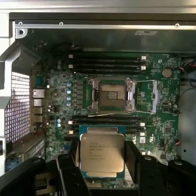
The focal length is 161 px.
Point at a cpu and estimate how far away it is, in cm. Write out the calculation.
Location: (102, 153)
Opposite edges: (100, 177), (101, 126)
Size in pixels = √((101 − 100)² + (177 − 126)²) = 51 px
True size ≈ 4.3 cm
Distance from the camera = focal length × true size ÷ size in pixels = 161 × 4.3 ÷ 51 = 13.6 cm
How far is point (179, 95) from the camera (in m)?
0.339
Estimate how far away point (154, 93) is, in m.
0.291
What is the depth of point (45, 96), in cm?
33.0
